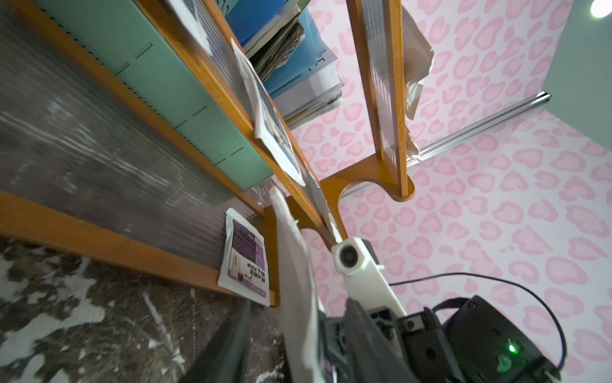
<question>What's the spacing between the jaw tips and the mint-green divider rack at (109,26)? Answer in inches. Leave out the unit.</question>
<answer>11.2</answer>
